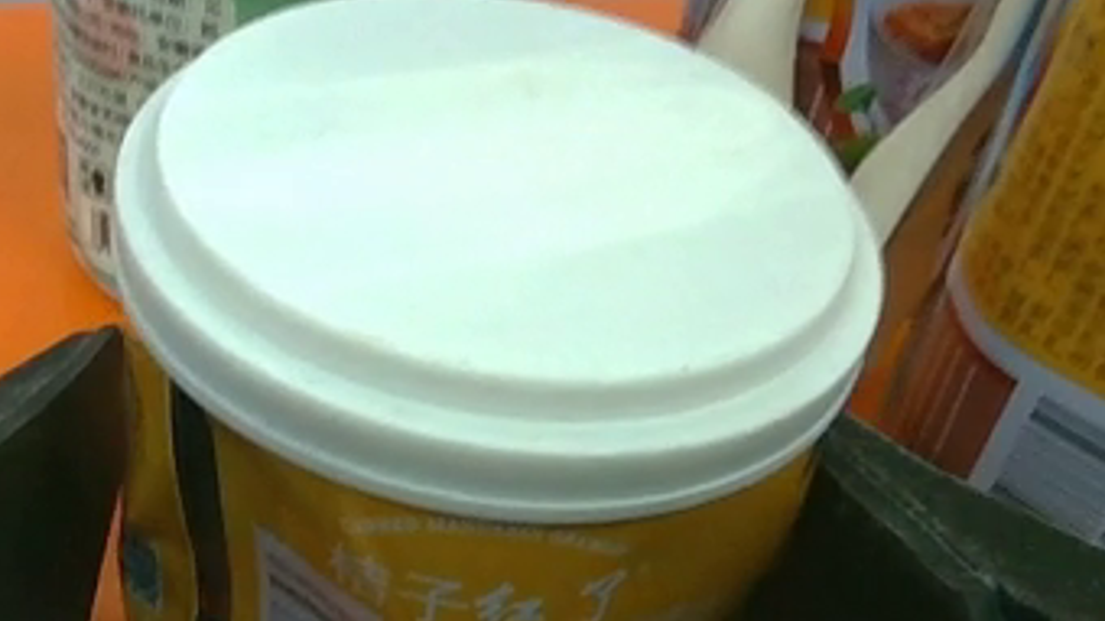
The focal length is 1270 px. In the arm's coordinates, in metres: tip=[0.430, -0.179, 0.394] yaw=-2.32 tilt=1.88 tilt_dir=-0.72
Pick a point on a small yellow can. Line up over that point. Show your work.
Small yellow can: at (498, 294)
Spot straight below the gripper: (423, 380)
Offset right in the image ≈ 0.002 m
Offset up in the image ≈ -0.043 m, after correcting for the viewing angle (in raw pixels, the point is above the landing spot)
Image right, in the arm's axes = (cos(yaw), sin(yaw)) = (cos(-2.32), sin(-2.32)) = (-0.681, -0.732)
Image up, in the arm's axes = (-sin(yaw), cos(yaw)) = (0.732, -0.681)
Move = offset right * image right + offset up * image up = 0.002 * (-0.681, -0.732) + (-0.043) * (0.732, -0.681) = (-0.033, 0.028) m
Target = tip + move = (0.430, -0.179) + (-0.033, 0.028) = (0.397, -0.151) m
Length of the move = sqrt((-0.033)^2 + 0.028^2) = 0.043 m
Lined up already (within 0.02 m)? 0.043 >= 0.02, so no
